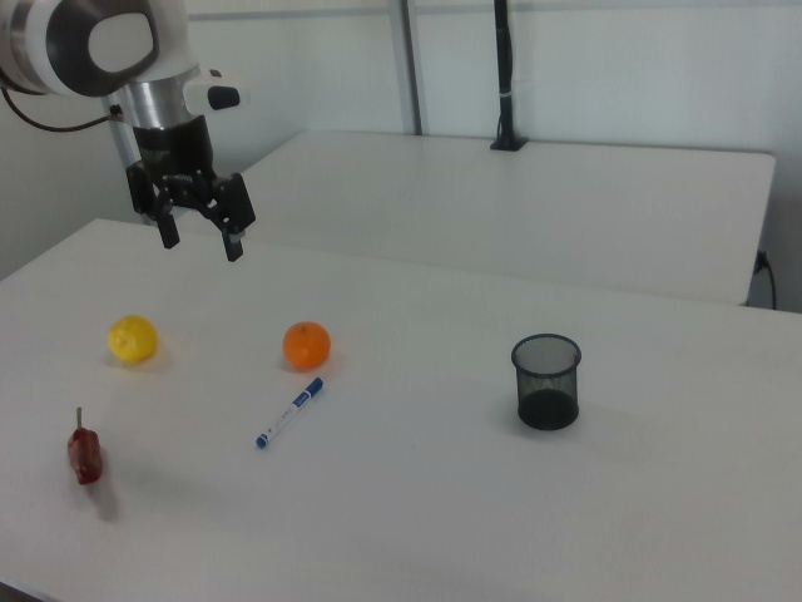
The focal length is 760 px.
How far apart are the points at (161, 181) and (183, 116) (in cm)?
10.6
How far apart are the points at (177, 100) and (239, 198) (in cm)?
12.2
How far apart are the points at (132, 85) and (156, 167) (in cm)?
9.1
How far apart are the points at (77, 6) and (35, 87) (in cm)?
8.8
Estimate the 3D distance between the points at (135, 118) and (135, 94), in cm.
2.6
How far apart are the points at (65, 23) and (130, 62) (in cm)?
6.3
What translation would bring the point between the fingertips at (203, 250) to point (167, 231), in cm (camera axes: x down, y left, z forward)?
-2.2, 4.3, 0.1
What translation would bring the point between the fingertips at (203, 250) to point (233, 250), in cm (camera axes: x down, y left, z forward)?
0.2, -4.3, -3.3
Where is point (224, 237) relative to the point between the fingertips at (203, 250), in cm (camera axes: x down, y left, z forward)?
-1.1, -3.5, -4.4
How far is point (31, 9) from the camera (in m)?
0.639
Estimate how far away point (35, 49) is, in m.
0.639
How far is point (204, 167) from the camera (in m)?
0.818
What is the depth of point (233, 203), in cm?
82.0
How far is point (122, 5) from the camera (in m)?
0.666
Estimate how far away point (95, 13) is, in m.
0.644
